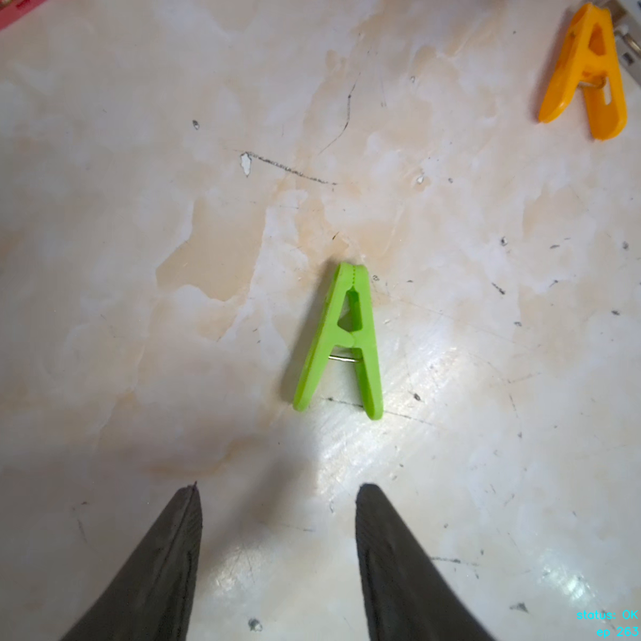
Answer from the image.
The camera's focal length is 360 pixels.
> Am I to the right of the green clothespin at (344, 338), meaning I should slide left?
No
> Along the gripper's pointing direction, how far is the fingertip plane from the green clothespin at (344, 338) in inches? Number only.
1.5
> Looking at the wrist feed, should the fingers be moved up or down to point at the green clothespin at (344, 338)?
up
